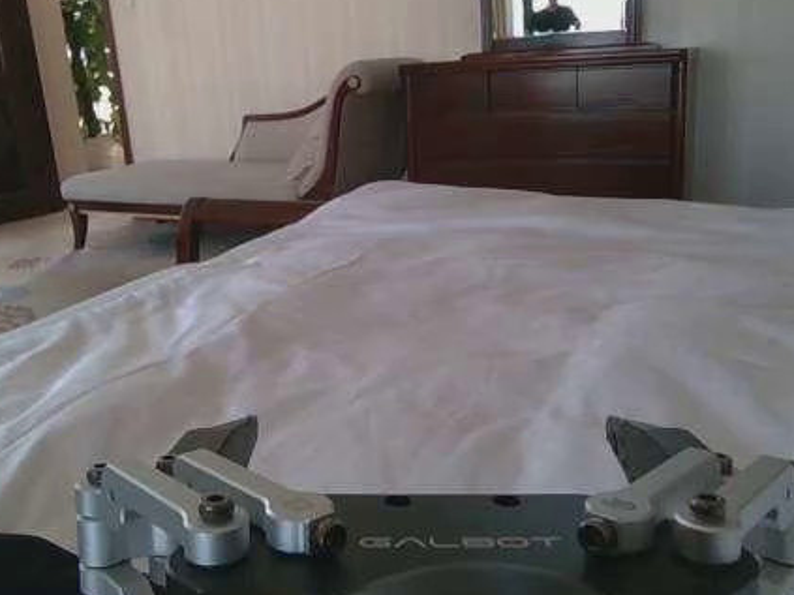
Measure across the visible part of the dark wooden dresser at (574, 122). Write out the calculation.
Physical span ≈ 111.6 cm
Opposite edges: (410, 122), (686, 122)
Span in pixels = 686 - 410 = 276 px
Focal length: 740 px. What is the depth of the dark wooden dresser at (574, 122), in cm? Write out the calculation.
Distance from the camera = focal length × physical span / span in pixels = 740 × 111.6 / 276 = 299.2 cm
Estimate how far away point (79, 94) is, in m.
5.177
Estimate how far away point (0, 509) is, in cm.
51.9
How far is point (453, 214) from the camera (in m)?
1.294
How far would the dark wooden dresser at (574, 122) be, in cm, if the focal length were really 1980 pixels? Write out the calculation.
Distance from the camera = focal length × physical span / span in pixels = 1980 × 111.6 / 276 = 800.6 cm
